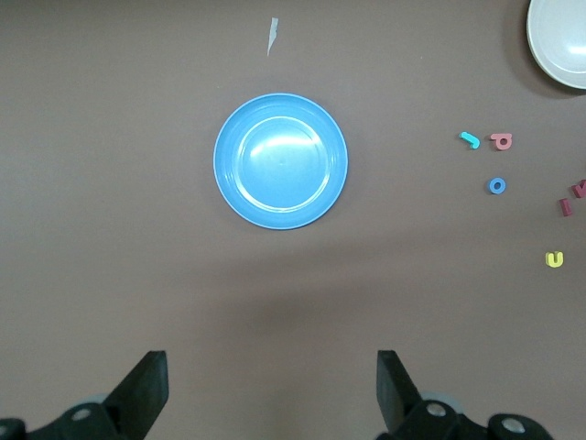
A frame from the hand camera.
Say whether the blue plate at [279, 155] is less than 40 inches from the pincer tips.
Options: Yes | No
-> Yes
